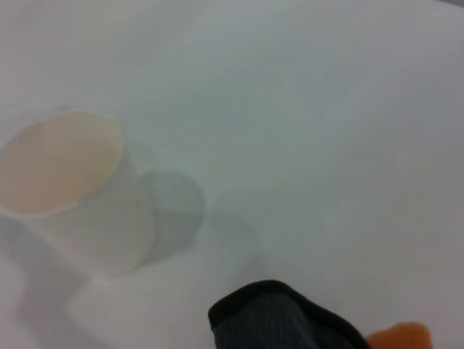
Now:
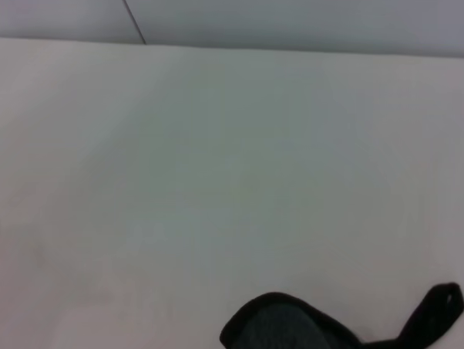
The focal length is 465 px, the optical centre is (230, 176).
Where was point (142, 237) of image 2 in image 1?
[397, 294]
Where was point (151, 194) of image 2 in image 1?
[411, 228]
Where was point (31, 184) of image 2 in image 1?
[239, 154]
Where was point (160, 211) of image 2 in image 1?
[426, 262]
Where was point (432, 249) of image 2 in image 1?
out of view
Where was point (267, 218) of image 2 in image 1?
out of view
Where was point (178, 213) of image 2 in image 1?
[456, 277]
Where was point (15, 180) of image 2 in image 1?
[218, 140]
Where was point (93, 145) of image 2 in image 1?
[323, 124]
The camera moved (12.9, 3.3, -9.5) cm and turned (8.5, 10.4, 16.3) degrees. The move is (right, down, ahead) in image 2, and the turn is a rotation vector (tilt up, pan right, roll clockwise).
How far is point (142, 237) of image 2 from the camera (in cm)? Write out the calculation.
In image 1: (397, 294)
Lens distortion: small
Without the rotation = (397, 294) rotated by (-8.5, -10.4, -16.3) degrees = (348, 321)
Disparity in x = 348 − 142 = 206 px
Pixels from centre = 348 − 230 = 118 px
Depth = (focal length × move right − pixels from centre × move ahead) / disparity = (465 × 12.9 − 118 × (-9.5)) / 206 = (5998.5 − (-1121)) / 206 = 7119.5 / 206 = 34.6 cm
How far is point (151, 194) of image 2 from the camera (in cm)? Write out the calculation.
In image 1: (411, 228)
Lens distortion: small
Without the rotation = (411, 228) rotated by (-8.5, -10.4, -16.3) degrees = (339, 254)
Disparity in x = 339 − 151 = 188 px
Pixels from centre = 339 − 230 = 109 px
Depth = (focal length × move right − pixels from centre × move ahead) / disparity = (465 × 12.9 − 109 × (-9.5)) / 188 = (5998.5 − (-1035.5)) / 188 = 7034 / 188 = 37.4 cm
